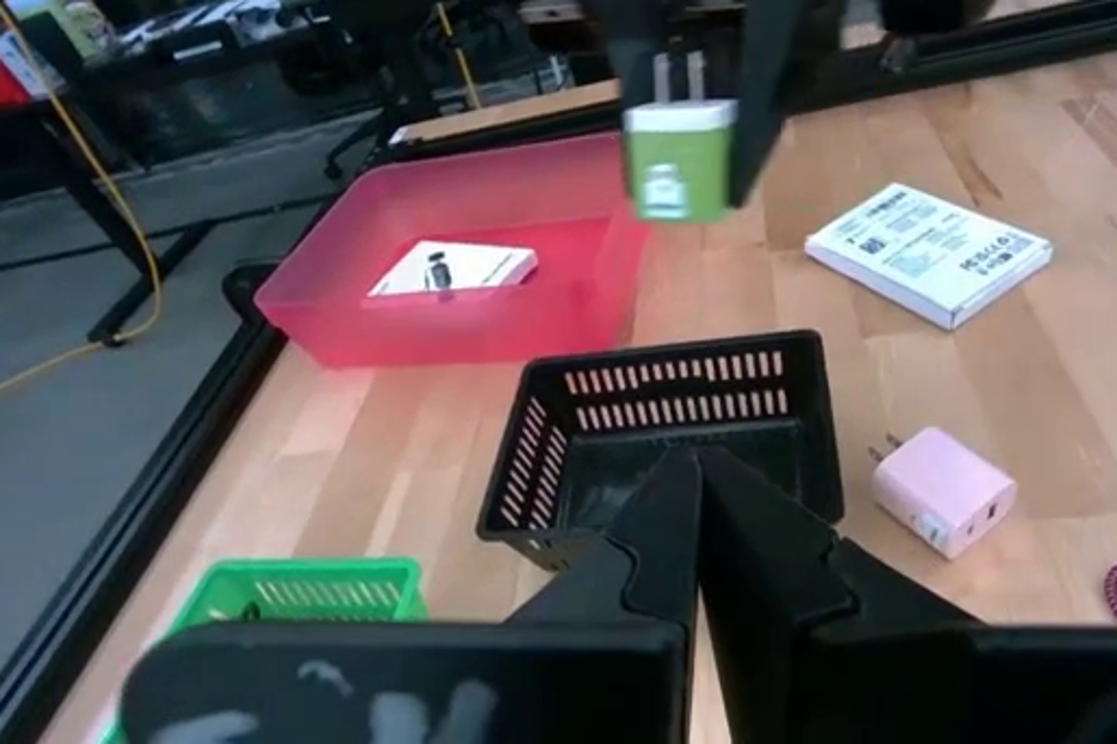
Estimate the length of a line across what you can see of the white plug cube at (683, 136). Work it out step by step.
Physical span ≈ 3.5 cm
Opposite edges: (627, 136), (729, 136)
Span in the image = 729 - 627 = 102 px
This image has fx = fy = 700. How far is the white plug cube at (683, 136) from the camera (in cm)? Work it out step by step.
Distance from the camera = focal length · physical span / span in the image = 700 · 3.5 / 102 = 24.0 cm
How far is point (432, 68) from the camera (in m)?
2.80
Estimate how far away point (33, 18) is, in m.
1.80
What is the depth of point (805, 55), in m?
0.25
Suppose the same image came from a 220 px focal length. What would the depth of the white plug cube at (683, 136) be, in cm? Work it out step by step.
Distance from the camera = focal length · physical span / span in the image = 220 · 3.5 / 102 = 7.5 cm
